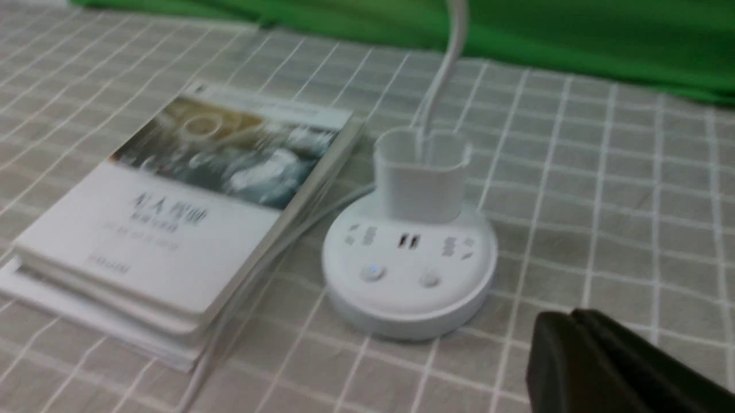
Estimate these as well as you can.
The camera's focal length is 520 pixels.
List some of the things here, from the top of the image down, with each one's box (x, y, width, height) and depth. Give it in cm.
- white desk lamp: [176, 0, 321, 413]; 39.3 cm
- white book: [12, 81, 349, 263]; 41.2 cm
- white book: [0, 257, 208, 115]; 42.0 cm

